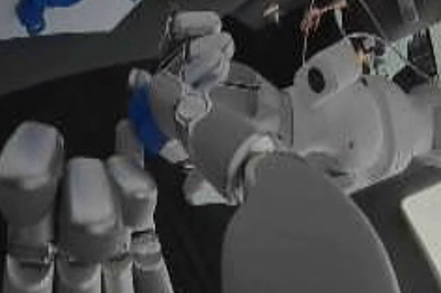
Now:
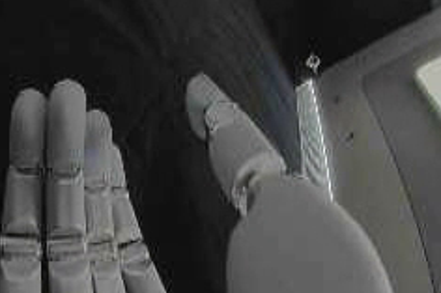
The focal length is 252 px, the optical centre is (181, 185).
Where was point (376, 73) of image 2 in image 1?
[363, 200]
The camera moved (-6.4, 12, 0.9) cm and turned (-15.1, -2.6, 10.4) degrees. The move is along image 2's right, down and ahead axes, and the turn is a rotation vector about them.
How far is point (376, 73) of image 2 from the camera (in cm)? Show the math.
Same point in image 1: (363, 200)
Lens distortion: too large to triangulate
Depth ~ 181.2 cm
